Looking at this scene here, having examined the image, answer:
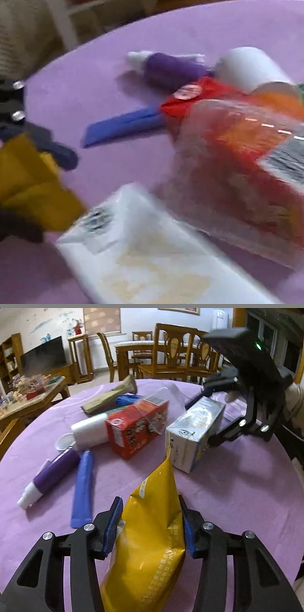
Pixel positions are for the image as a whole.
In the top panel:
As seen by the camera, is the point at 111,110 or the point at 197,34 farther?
the point at 197,34

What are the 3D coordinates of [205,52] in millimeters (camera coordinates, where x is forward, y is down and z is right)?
(300, -91, 43)

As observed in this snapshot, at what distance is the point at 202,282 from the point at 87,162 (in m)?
0.16

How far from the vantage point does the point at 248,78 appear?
180 mm

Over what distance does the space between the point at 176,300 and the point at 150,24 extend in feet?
1.12

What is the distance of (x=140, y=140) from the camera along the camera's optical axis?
234 millimetres

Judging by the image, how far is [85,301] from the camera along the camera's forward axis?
16.0 cm

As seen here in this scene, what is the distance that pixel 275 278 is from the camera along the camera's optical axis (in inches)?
5.19

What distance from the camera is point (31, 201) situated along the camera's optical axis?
0.16 meters

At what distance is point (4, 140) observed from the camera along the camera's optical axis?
7.88 inches

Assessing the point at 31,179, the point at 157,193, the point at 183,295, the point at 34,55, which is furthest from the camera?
the point at 34,55

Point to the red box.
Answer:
(265, 168)

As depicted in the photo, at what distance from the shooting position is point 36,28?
2403mm

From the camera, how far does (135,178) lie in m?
0.21

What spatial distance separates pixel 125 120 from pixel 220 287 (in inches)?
6.67

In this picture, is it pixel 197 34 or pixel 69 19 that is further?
pixel 69 19

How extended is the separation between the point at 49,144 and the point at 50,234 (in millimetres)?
53

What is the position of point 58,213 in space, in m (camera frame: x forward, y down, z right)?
(0.164, 0.027, -0.047)
